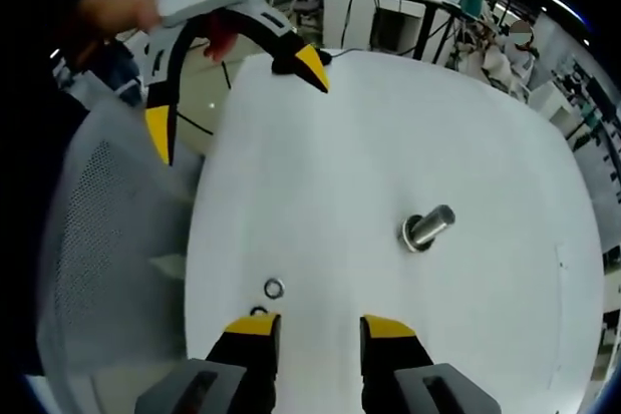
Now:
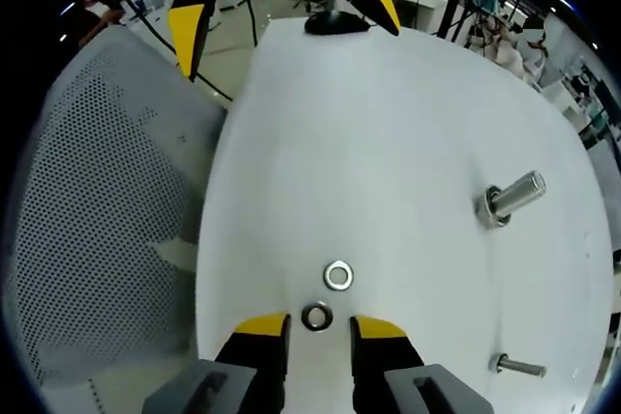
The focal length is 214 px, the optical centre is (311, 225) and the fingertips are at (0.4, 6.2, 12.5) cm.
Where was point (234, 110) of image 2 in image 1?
[210, 156]
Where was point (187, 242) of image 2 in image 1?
[178, 255]
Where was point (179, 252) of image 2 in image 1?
[171, 264]
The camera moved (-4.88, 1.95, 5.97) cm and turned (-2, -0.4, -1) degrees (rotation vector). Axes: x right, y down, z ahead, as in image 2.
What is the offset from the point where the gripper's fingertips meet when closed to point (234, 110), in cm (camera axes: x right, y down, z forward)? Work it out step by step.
Match in image 1: (210, 156)
Lens distortion: too large to triangulate
Estimated depth ≈ 17.4 cm
Right of the camera ≈ -7.4 cm
Down from the camera ≈ -11.0 cm
Offset = (right, down, depth) - fingertips = (-7.4, -11.0, 17.4) - (0.4, 6.2, 12.5) = (-7.8, -17.2, 4.9) cm
If I closed now, would that point be between the fingertips? no
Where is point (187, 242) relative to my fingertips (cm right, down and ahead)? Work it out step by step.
Match in image 1: (178, 255)
Lens distortion: too large to triangulate
Estimated depth ≈ 14.4 cm
Right of the camera ≈ -9.6 cm
Down from the camera ≈ 1.3 cm
Offset = (right, down, depth) - fingertips = (-9.6, 1.3, 14.4) - (0.4, 6.2, 12.5) = (-10.0, -4.9, 1.9) cm
If I closed now, would that point be between the fingertips? no
